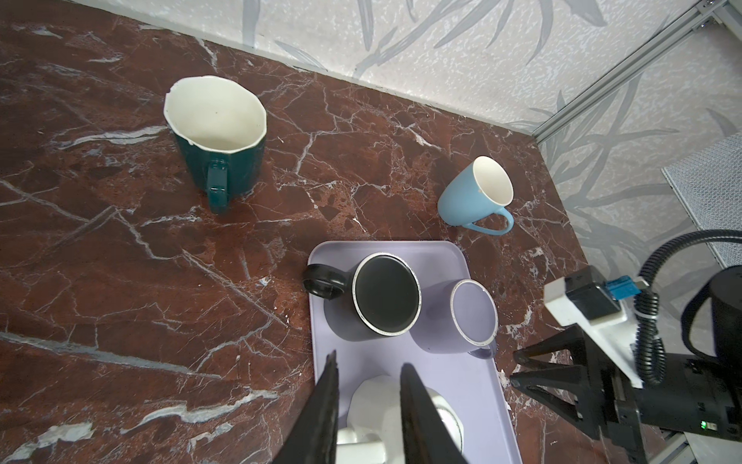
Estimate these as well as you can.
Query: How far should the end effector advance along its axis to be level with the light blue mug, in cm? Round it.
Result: 31
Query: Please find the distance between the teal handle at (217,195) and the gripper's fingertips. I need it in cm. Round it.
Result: 21
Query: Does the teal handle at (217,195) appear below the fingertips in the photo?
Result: no
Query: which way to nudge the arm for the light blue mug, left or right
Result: right
